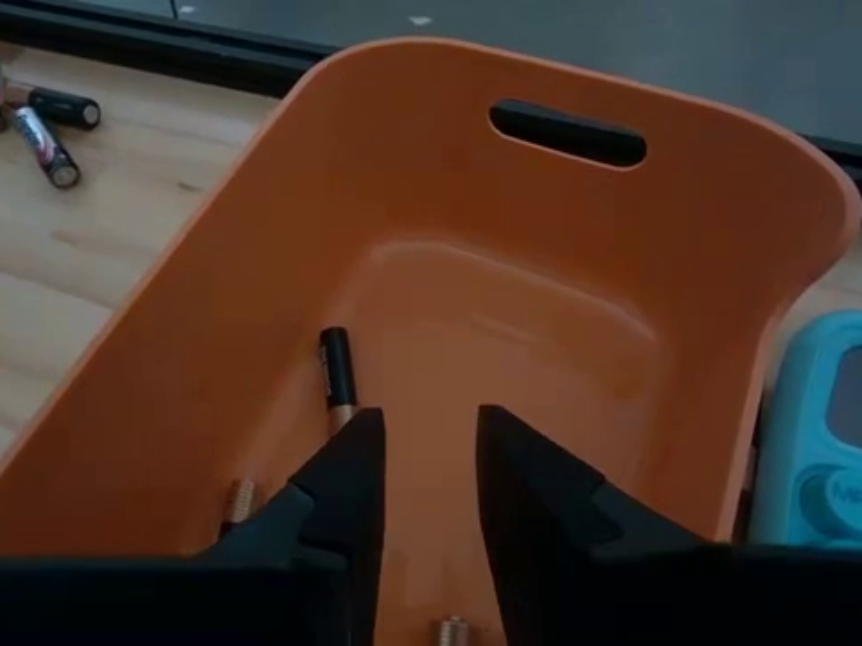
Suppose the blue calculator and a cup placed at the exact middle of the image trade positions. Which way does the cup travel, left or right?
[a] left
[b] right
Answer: [b]
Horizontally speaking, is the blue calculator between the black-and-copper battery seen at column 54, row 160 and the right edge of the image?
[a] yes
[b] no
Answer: [a]
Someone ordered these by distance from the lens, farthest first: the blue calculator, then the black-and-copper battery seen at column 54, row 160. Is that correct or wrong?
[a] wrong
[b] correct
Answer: [a]
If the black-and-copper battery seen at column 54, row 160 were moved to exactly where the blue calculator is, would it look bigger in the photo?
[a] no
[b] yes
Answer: [b]
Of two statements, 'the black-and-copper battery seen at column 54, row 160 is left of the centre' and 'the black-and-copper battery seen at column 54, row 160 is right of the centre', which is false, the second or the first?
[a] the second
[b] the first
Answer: [a]
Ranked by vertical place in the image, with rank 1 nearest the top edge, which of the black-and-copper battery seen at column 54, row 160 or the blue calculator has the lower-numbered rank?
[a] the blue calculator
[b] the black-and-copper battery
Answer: [b]
